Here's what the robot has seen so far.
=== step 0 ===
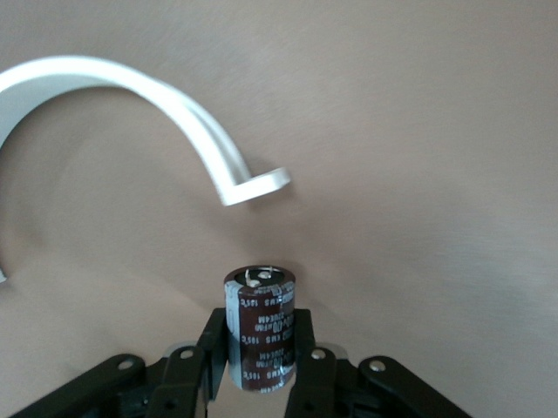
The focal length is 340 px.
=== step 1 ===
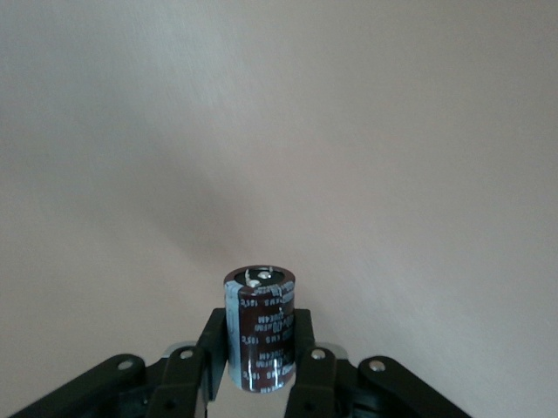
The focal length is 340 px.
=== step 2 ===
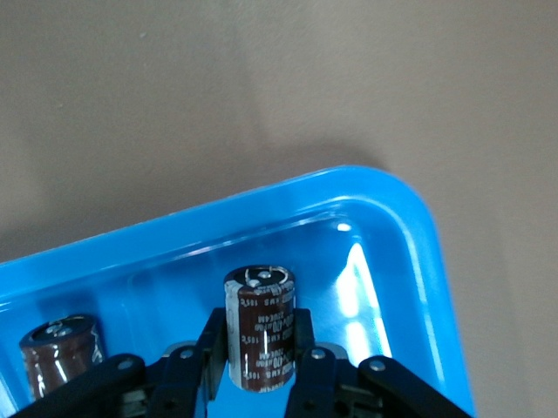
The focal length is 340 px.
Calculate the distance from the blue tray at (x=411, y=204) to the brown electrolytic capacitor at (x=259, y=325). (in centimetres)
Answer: 7.5 cm
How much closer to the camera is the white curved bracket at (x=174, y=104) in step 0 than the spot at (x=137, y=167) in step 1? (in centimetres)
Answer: 8.7 cm
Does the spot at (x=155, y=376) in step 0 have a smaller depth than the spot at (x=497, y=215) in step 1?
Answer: yes
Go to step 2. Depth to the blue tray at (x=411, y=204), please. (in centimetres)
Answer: 12.7 cm
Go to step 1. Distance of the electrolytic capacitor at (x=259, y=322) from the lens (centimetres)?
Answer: 13.1 cm
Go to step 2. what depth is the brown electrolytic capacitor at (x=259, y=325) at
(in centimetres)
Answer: 13.3 cm
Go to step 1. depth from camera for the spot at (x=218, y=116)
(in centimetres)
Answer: 23.3 cm
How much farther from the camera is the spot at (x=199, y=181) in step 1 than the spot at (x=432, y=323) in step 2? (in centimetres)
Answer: 9.8 cm
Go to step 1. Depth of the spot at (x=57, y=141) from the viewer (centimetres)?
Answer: 22.9 cm
